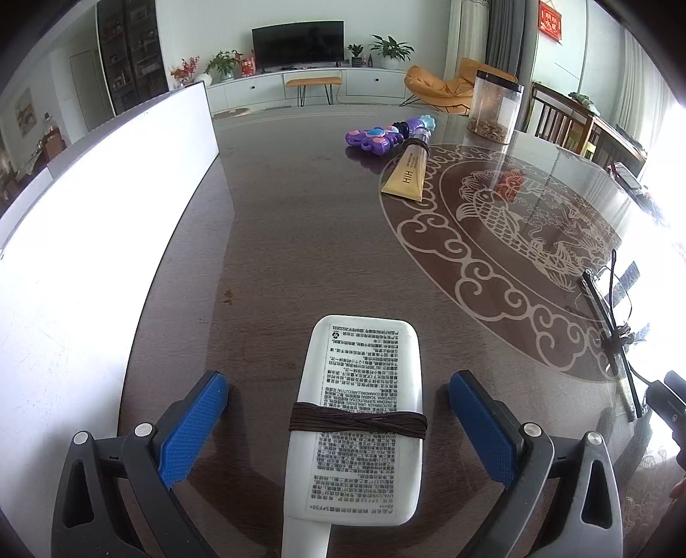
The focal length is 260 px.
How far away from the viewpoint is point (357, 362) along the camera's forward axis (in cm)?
9.3

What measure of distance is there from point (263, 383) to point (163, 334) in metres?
0.065

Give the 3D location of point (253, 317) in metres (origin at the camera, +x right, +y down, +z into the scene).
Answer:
(-0.041, 0.010, 0.126)

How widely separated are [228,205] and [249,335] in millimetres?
117

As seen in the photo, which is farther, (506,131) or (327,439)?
(506,131)

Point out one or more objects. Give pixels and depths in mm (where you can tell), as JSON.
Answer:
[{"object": "glasses", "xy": [613, 326]}, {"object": "dark table", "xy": [300, 223], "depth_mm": 167}, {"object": "purple toy", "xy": [377, 140], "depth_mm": 194}, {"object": "tall white board", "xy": [86, 258]}, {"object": "gold tube", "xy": [407, 174], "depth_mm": 186}, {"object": "clear jar", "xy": [495, 107]}]

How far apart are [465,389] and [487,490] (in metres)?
0.049

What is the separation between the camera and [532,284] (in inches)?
5.43

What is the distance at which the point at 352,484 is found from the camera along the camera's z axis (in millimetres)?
67

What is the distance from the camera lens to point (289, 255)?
150 mm

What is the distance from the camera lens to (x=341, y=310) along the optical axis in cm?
12.8

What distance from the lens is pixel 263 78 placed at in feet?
6.121

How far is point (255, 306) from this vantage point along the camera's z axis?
0.425 feet

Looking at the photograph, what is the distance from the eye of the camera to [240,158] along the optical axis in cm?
24.0

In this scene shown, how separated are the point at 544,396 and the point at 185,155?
0.303 metres

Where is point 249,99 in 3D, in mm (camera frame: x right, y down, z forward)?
(-893, -2017, 2032)

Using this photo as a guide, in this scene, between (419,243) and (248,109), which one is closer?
(419,243)
